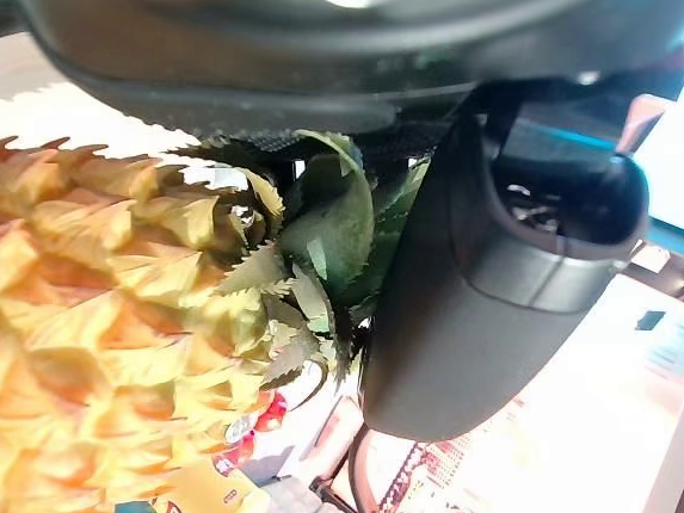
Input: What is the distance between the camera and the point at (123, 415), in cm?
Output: 8.1 cm
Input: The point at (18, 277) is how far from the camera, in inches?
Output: 3.0 in
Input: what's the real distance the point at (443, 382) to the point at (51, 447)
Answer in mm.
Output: 83 mm
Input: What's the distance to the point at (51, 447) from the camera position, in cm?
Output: 7.8 cm
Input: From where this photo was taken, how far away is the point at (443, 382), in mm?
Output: 70 mm
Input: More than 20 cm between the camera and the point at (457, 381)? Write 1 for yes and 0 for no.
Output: 0
